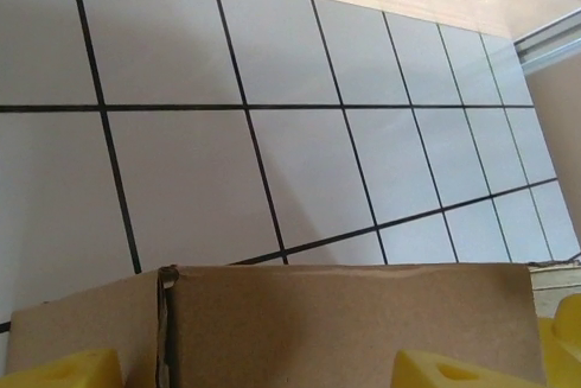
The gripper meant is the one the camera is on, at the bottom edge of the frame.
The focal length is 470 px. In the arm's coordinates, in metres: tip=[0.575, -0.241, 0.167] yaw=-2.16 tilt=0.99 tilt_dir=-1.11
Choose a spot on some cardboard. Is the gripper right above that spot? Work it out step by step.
Cardboard: at (278, 354)
Spot straight below the gripper: (252, 370)
Error right in the image ≈ 0.006 m
Error up in the image ≈ 0.003 m
Image right, in the arm's axes = (cos(yaw), sin(yaw)) = (cos(-2.16), sin(-2.16)) = (-0.556, -0.831)
Image up, in the arm's axes = (-sin(yaw), cos(yaw)) = (0.831, -0.556)
Move = error right · image right + error up · image up = 0.006 · (-0.556, -0.831) + 0.003 · (0.831, -0.556) = (-0.001, -0.007) m
Goal = tip + move = (0.575, -0.241) + (-0.001, -0.007) = (0.574, -0.248) m
Distance to move = √((-0.001)² + (-0.007)²) = 0.007 m
Lined up (within 0.02 m)? 0.007 < 0.02, so yes
